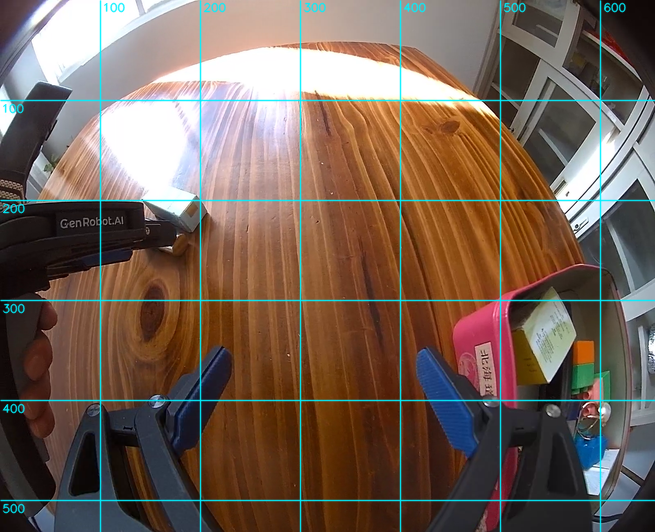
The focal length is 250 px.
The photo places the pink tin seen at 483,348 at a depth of 4 in.
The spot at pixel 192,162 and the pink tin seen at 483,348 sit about 12 in from each other.
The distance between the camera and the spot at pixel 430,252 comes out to 7 in.
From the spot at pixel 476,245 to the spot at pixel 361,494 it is 8 in.
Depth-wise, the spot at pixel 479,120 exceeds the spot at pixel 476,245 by 3 in.
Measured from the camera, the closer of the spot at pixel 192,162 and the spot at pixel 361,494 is the spot at pixel 361,494.
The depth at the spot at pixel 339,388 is 6 in.
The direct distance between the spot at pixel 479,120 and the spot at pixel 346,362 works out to 15 in.
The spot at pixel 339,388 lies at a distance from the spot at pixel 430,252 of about 5 in.
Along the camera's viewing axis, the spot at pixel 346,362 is 6 in out.
